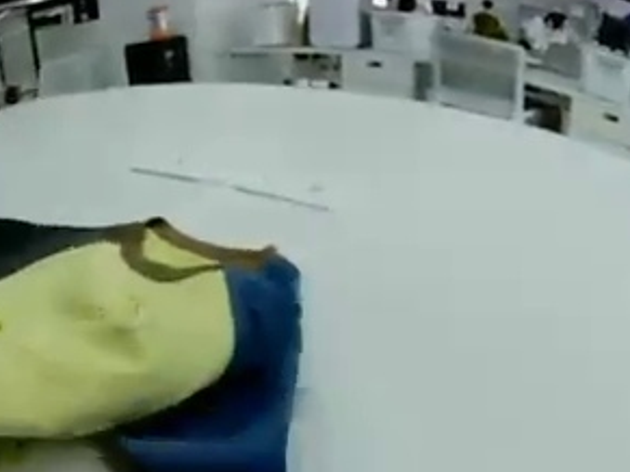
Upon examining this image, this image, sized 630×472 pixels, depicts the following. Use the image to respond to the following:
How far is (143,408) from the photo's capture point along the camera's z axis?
0.169 metres

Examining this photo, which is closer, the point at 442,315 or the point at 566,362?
the point at 566,362

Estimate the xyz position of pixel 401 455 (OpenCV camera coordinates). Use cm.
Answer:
(4.1, 9.6, 18.5)

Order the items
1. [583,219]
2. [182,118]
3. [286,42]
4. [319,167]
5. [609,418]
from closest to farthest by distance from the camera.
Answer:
[609,418], [583,219], [319,167], [182,118], [286,42]

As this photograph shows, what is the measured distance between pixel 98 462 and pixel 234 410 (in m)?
0.070

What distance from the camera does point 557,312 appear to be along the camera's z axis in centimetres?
28.7

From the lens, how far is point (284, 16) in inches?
100.02

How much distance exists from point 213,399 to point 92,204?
343 millimetres

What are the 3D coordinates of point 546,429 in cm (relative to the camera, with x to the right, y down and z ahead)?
(12.0, 9.0, 19.6)

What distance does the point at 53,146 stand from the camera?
0.746m

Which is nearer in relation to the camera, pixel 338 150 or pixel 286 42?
pixel 338 150

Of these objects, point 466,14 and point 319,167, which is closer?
point 319,167

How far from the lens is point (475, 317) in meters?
0.280

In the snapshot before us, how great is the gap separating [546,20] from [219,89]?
5.631m

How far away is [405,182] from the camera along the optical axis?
1.601ft

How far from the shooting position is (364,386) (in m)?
0.224

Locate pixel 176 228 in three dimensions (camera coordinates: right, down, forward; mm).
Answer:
(-119, -9, 387)

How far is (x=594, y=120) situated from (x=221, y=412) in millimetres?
2193

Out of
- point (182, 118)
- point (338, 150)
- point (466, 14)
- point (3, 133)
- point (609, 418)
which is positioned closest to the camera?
point (609, 418)

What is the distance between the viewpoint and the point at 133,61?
2.621m

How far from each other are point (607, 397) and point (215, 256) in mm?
281

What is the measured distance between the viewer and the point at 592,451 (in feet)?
0.598
